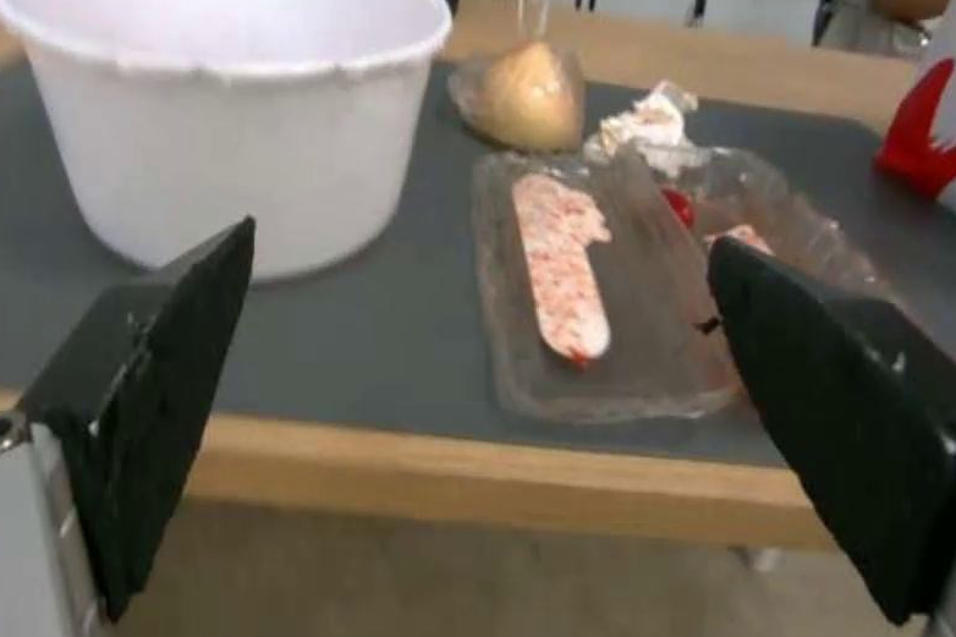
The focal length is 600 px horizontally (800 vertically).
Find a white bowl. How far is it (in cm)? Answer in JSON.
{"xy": [232, 72], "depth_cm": 22.8}
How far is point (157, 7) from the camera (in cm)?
38.2
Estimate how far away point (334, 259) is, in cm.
30.9
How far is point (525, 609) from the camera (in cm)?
105.5
